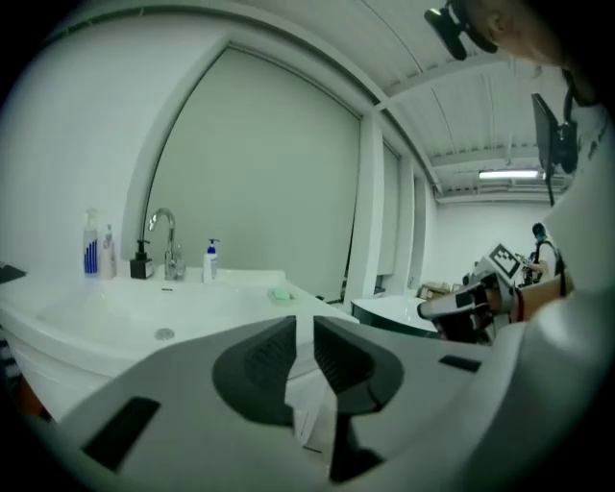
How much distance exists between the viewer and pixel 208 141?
2.031 ft

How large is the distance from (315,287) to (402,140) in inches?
83.70

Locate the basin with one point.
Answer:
(144,308)

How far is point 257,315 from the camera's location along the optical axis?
375mm

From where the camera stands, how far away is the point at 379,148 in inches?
47.97

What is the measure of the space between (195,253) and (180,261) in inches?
10.37

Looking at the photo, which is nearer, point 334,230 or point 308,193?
point 308,193

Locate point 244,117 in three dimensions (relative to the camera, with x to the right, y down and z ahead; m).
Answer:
(-0.384, -0.818, 0.699)

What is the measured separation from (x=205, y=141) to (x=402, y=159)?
234.1cm

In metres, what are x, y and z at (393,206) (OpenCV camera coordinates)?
(1.140, -0.528, 1.680)

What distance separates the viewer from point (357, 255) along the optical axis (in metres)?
1.26

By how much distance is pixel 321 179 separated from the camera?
1.06 meters

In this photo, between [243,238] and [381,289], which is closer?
[243,238]

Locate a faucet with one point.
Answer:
(171, 237)

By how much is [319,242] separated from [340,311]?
74.9 cm

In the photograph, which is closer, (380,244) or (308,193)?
(308,193)

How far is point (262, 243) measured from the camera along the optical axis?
34.16 inches

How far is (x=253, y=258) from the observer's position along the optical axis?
2.762 ft

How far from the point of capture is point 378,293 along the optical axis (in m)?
1.77
